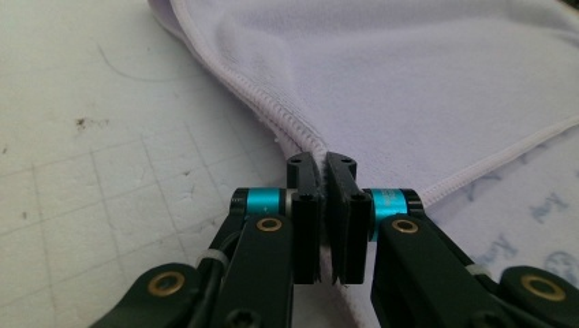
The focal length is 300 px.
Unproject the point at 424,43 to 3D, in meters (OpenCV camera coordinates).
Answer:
(0.101, -0.091, 0.222)

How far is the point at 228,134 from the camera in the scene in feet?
0.459

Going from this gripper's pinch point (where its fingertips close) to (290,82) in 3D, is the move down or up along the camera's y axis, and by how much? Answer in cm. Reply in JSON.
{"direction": "up", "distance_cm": 5.3}

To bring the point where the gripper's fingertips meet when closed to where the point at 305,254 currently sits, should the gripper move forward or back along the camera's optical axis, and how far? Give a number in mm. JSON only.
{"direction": "back", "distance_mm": 33}

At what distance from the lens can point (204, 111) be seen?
14.5 cm

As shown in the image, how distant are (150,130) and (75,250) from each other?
56mm

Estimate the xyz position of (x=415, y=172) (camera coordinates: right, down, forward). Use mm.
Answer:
(64, 4, 149)

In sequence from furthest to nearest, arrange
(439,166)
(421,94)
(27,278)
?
(421,94) > (439,166) > (27,278)

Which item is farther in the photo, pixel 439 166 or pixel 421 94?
pixel 421 94

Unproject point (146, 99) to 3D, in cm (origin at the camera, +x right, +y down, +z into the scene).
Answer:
(-6.9, -3.1, 14.2)

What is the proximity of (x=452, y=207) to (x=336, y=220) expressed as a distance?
0.298 feet

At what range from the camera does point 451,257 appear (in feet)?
0.199

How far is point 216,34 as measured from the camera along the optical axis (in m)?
0.160

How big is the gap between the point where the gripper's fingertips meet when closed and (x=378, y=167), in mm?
46

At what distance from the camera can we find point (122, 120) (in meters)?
0.132

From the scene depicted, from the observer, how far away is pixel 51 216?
4.07 inches

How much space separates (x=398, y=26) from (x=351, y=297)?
0.204 meters

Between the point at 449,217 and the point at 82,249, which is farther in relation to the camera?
the point at 449,217

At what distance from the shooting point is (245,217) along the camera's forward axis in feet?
0.268

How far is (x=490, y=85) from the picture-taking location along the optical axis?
0.215 meters

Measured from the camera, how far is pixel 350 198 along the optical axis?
77 millimetres

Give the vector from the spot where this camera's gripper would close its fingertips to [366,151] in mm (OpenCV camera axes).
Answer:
(29, -14, 37)

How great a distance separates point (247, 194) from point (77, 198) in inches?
2.80

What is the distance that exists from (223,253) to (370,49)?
0.178 m

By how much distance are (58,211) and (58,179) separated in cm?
1.4

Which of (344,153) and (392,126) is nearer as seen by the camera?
(344,153)

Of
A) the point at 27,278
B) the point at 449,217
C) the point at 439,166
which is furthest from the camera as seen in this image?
the point at 439,166
